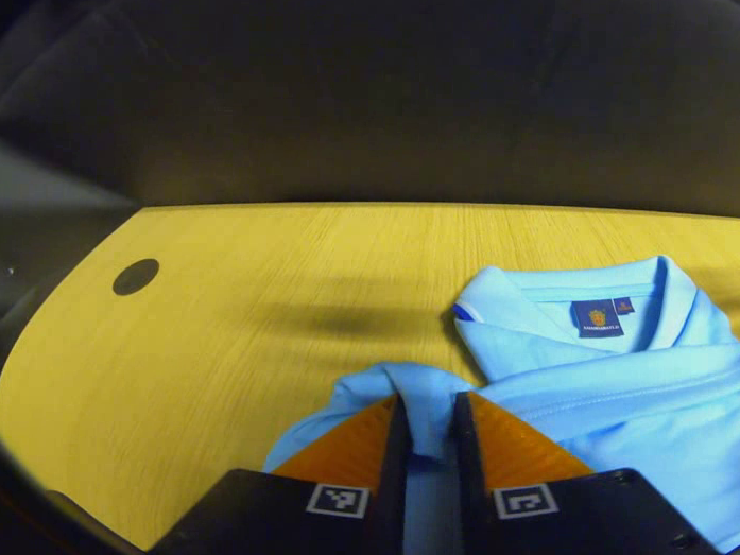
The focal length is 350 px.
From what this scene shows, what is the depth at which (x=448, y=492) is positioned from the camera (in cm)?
9.8

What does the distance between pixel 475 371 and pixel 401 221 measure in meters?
0.151

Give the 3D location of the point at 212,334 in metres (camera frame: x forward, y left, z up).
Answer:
(0.203, 0.103, -0.043)

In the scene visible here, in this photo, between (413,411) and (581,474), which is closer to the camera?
(581,474)

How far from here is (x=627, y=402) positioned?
105 millimetres

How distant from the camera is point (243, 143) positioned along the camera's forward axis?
24.2cm

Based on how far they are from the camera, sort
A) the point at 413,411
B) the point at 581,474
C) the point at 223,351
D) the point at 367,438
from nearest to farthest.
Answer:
the point at 581,474 → the point at 367,438 → the point at 413,411 → the point at 223,351

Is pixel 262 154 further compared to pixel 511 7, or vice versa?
pixel 262 154

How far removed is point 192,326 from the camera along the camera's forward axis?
0.688ft

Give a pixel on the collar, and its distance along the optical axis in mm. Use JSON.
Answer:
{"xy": [572, 290], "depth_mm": 177}

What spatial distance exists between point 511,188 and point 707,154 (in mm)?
182

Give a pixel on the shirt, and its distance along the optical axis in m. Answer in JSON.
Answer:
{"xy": [639, 413], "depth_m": 0.098}

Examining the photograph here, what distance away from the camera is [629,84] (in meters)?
0.131

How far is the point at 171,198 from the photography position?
323mm

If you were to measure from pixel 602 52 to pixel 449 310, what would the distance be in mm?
206

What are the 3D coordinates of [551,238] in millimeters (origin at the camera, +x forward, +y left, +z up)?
(224, -134, 32)

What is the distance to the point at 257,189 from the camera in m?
0.292

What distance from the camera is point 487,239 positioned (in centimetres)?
23.4

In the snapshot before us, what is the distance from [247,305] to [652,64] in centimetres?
32.0
